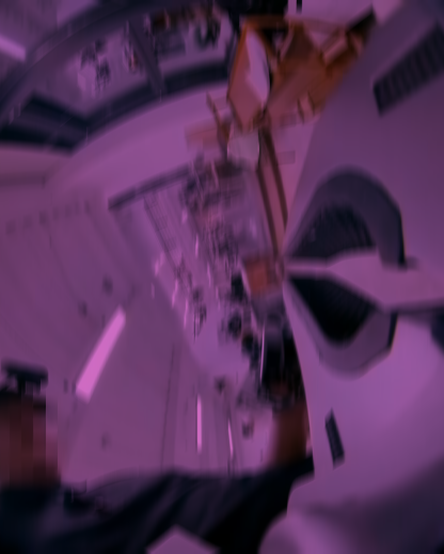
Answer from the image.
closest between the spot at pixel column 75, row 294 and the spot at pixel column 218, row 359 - The spot at pixel column 75, row 294
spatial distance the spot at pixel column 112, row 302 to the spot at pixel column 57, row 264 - 1.04 metres
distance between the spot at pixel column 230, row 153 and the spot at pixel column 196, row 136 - 0.50 metres
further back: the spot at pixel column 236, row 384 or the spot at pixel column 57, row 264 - The spot at pixel column 236, row 384
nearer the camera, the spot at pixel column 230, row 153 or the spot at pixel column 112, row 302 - The spot at pixel column 230, row 153
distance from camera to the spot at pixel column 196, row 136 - 1.52 metres
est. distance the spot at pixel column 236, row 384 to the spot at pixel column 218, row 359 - 1.23 metres
